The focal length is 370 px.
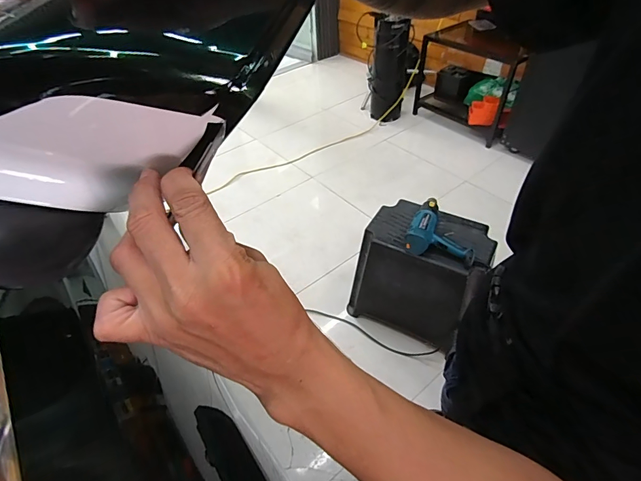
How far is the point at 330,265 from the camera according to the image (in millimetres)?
1652

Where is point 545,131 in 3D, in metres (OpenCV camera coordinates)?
(1.229, -0.595, 2.056)

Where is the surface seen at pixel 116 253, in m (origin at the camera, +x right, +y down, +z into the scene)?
(-0.102, 0.007, 0.187)

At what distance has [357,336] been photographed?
141.8cm

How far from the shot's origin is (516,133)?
6.914 feet

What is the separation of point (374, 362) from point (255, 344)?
123.5cm

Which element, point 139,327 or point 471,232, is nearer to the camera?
point 139,327

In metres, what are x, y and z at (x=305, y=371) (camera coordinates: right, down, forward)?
(-0.008, 0.070, 0.201)

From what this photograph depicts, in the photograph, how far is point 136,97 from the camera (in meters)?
0.176

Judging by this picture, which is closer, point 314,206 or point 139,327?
point 139,327

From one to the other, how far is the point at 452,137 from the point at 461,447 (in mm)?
2332

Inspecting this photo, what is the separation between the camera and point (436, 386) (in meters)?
1.211

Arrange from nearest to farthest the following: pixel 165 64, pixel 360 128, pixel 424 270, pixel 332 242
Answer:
pixel 165 64 < pixel 424 270 < pixel 332 242 < pixel 360 128

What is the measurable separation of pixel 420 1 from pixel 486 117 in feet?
6.964

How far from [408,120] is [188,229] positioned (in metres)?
2.506

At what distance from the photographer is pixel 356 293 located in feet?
4.584

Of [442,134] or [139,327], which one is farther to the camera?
[442,134]

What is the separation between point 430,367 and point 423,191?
1.028m

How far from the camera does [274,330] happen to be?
0.624ft

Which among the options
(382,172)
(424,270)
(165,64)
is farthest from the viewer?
(382,172)

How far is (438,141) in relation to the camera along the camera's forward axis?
228.8 centimetres

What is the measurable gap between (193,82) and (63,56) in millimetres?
51

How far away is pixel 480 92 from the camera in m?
2.240
